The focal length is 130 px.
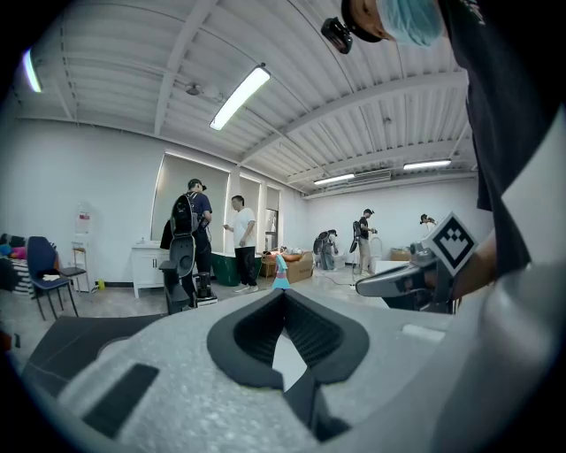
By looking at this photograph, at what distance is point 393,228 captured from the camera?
10.938 feet

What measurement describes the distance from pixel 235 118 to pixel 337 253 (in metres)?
4.24

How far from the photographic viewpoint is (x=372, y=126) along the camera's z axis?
1.82 m

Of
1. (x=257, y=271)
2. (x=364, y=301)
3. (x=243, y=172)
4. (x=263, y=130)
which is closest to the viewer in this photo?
(x=364, y=301)

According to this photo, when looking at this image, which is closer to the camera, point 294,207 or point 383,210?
point 383,210

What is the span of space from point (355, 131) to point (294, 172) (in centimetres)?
221.1

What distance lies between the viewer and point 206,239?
1518mm

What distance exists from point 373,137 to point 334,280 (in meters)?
3.14

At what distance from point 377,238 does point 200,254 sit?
4.28 metres

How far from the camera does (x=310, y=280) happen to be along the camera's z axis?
109.27 inches

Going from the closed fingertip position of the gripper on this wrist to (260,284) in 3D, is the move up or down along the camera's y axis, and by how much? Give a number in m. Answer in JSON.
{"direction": "down", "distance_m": 1.134}

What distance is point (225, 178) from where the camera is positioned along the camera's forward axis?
3.14 meters

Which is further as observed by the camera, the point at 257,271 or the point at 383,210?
the point at 383,210

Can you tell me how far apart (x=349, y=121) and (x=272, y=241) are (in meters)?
3.84

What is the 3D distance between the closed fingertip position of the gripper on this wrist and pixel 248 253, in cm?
207.8

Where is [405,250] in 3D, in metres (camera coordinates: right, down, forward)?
(3.051, 0.662, 2.622)

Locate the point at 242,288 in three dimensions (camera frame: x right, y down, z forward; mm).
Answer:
(-730, 1162, 2212)

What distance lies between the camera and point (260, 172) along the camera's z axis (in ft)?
11.63

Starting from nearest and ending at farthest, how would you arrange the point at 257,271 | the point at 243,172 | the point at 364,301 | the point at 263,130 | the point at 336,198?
the point at 364,301, the point at 263,130, the point at 257,271, the point at 243,172, the point at 336,198

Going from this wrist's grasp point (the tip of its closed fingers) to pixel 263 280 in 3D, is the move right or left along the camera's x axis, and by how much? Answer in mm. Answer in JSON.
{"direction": "left", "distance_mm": 439}

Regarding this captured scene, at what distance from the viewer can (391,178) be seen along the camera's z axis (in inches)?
130.57

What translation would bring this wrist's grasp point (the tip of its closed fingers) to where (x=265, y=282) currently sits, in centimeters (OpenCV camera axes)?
(-36.9, 114.3, 248.4)

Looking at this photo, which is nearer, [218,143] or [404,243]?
[218,143]

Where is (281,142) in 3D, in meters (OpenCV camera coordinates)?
(-0.037, -1.760, 2.619)

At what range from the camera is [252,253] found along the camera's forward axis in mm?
2110

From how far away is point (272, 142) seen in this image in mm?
2321

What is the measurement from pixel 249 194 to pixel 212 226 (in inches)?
53.80
